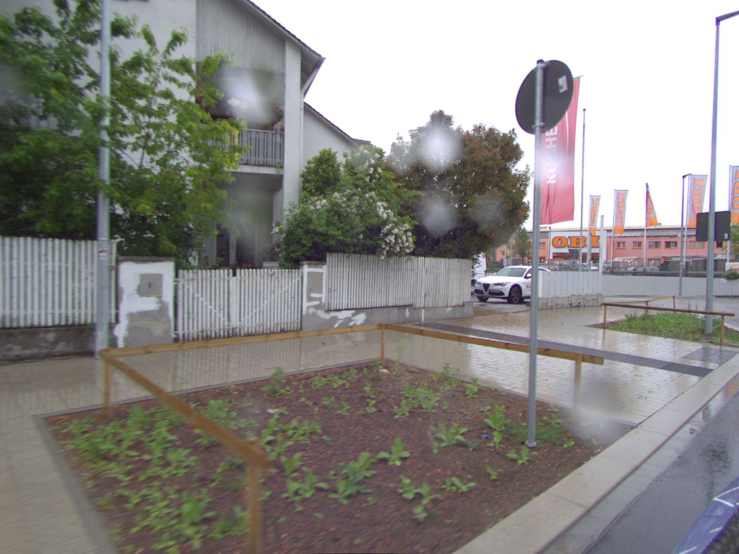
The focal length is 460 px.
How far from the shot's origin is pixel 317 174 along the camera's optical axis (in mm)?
11686

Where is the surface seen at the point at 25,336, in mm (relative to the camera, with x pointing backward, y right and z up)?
(-6172, -4695, -776)

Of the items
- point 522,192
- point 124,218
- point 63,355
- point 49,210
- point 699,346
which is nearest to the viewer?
point 63,355

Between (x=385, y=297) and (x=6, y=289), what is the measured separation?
23.5 ft

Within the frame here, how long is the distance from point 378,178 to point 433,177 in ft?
10.5

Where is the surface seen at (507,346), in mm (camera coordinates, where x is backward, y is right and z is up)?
(-8508, 2550, -1233)

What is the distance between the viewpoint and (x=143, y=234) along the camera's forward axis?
339 inches

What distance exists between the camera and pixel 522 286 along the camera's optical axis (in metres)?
19.8

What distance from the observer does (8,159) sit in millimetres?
6011

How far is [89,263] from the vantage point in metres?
6.68

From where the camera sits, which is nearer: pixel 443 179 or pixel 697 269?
pixel 443 179

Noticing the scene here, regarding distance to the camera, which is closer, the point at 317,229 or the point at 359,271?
the point at 317,229

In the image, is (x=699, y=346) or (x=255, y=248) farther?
(x=255, y=248)

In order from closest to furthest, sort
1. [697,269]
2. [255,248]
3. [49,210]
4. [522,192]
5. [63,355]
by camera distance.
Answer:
1. [63,355]
2. [49,210]
3. [522,192]
4. [255,248]
5. [697,269]

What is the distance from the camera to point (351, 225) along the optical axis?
9736mm

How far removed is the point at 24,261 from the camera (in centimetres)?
623

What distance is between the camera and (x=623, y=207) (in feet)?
156

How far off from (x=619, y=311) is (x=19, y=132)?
672 inches

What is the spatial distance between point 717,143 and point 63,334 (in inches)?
590

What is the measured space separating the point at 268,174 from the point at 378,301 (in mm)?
4881

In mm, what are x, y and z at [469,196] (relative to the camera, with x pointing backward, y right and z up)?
(-12004, 2622, 2019)

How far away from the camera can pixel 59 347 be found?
20.9ft

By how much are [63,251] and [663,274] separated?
156 feet
